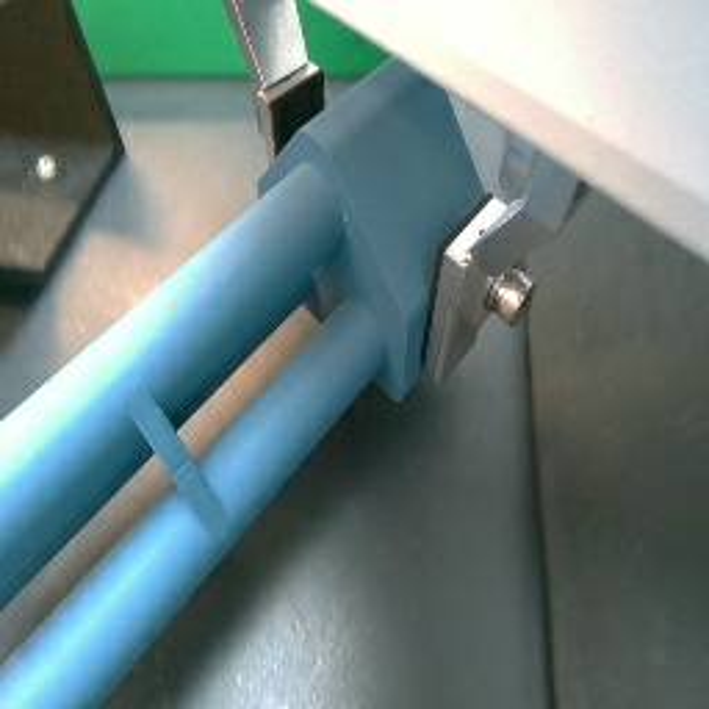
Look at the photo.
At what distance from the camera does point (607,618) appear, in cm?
Around 10.4 cm.

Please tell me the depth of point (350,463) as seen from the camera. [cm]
Depth: 14.7 cm.

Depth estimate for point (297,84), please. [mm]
Close to 149 mm.

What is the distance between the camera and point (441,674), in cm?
About 11.8 cm from the camera.

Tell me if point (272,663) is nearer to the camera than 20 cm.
Yep.

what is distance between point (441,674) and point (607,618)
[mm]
~44 mm

